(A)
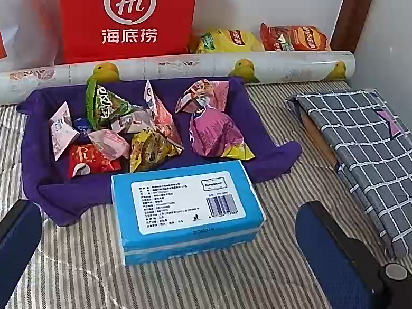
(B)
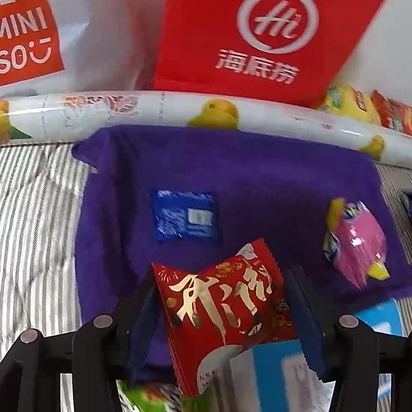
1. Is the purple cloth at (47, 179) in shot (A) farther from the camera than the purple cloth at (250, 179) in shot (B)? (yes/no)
yes
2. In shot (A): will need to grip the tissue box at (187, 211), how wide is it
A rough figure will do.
around 97 millimeters
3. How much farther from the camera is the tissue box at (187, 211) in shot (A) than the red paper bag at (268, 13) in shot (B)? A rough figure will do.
116 millimeters
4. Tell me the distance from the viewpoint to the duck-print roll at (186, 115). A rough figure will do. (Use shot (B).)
around 251 millimeters
